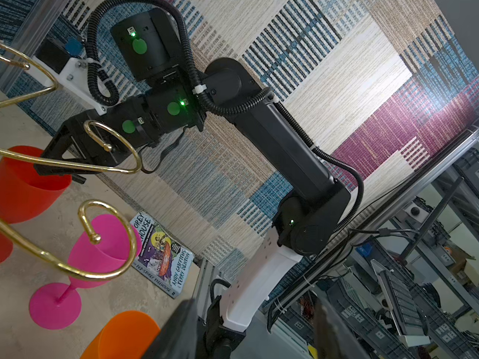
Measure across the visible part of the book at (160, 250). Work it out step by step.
Physical size ≈ 12.4 cm
Edge pixels: (142, 273), (171, 237)
Size in the image = √((171 − 142)² + (273 − 237)²) = 46 px
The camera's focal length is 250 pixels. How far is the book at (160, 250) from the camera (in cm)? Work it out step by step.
Depth = focal length × physical size / size in the image = 250 × 12.4 / 46 = 67.4 cm
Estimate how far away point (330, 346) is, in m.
0.080
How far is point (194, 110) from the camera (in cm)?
31.4
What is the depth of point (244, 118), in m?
0.321
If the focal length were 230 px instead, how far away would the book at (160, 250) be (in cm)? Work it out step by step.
Depth = focal length × physical size / size in the image = 230 × 12.4 / 46 = 62.0 cm
